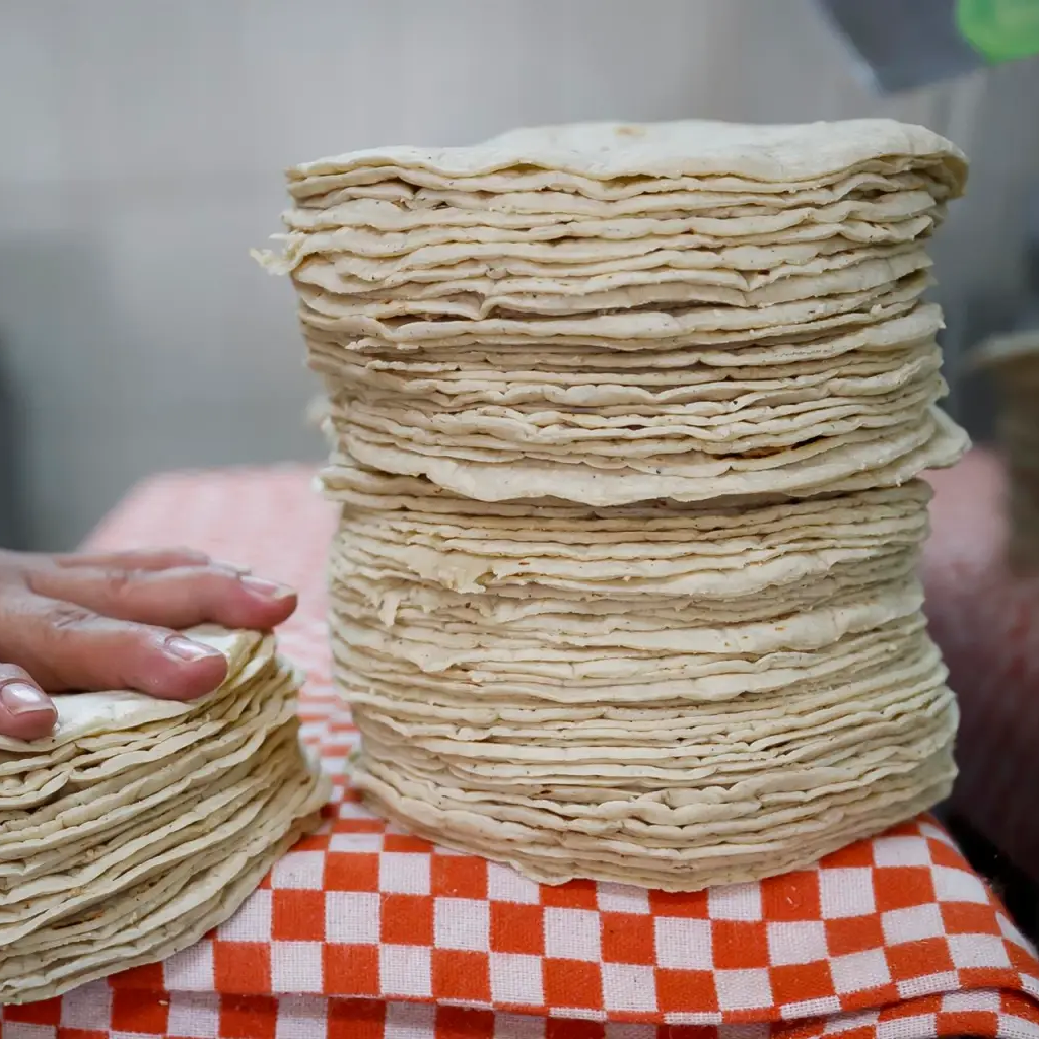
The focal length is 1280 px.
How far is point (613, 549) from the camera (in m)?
0.269
